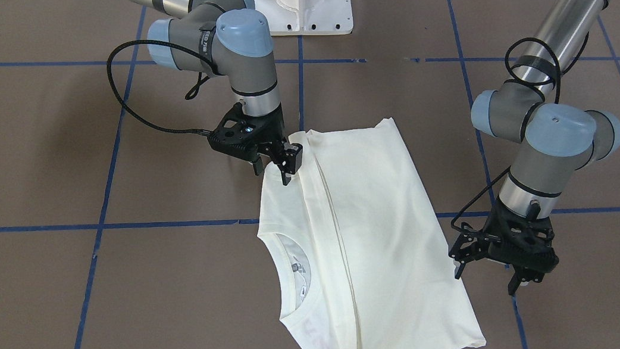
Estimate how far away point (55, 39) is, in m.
0.998
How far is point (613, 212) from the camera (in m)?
0.872
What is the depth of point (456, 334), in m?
0.738
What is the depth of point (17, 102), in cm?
91.7
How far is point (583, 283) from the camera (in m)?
0.807
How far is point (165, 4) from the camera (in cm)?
71.6
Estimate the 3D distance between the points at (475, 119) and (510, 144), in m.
0.250
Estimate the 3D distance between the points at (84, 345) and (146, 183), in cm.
31.1
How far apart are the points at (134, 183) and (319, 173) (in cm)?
38.4
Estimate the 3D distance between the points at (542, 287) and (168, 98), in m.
0.884
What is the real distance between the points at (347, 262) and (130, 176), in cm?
48.2
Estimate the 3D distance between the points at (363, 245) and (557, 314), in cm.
38.6
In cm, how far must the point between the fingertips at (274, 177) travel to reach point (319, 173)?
9.7
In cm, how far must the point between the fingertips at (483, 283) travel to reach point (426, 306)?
11.2
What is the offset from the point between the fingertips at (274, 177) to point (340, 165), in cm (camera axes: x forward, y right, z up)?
5.2, 13.4, 2.4
